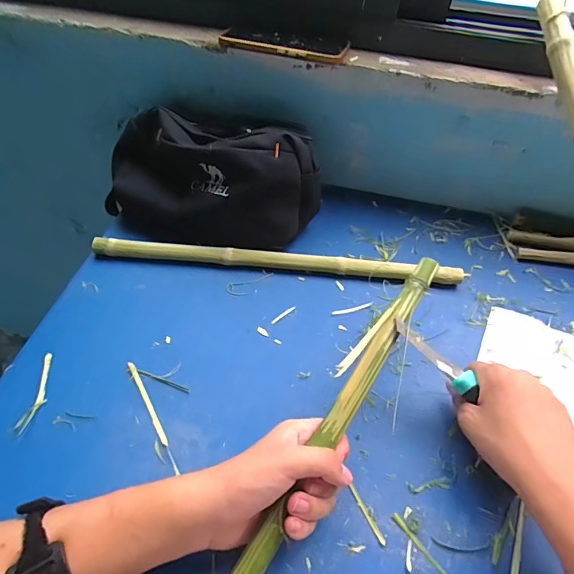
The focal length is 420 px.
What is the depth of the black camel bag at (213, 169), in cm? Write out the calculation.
Opposite edges: (110, 165), (320, 199)
Physical span ≈ 28.3 cm
Span in the image = √((320 − 110)² + (199 − 165)²) = 213 px
Depth = focal length × physical span ÷ span in the image = 420 × 28.3 ÷ 213 = 55.8 cm
